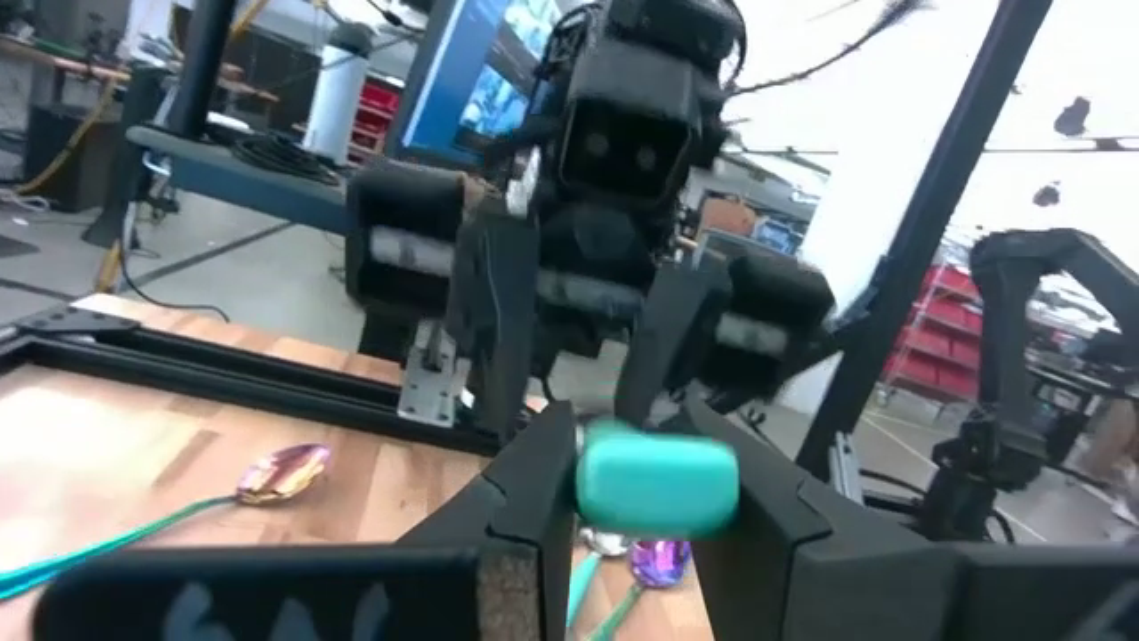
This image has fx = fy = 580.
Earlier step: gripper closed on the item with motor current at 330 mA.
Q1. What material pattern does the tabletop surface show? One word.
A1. Woodgrain

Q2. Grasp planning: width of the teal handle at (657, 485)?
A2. approx. 1.3 cm

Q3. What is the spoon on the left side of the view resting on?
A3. On the wooden tabletop

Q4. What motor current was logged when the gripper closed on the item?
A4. The motor current was logged at 330 mA.

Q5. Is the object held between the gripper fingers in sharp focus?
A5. No, it looks blurry.

